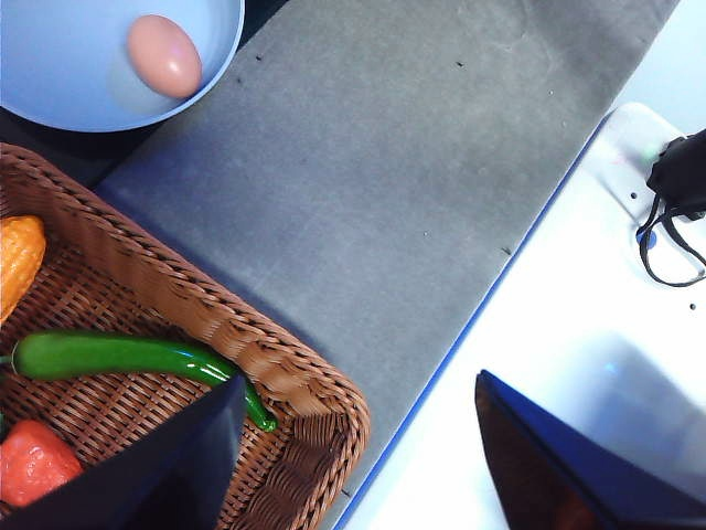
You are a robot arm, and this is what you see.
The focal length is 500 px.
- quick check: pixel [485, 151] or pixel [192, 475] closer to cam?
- pixel [192, 475]
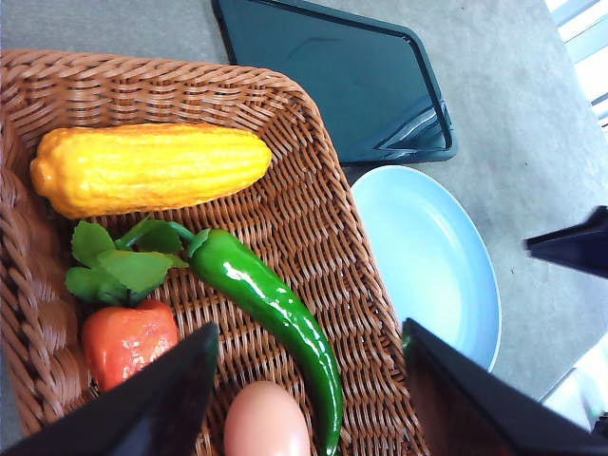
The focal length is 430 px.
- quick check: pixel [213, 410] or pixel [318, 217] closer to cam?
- pixel [213, 410]
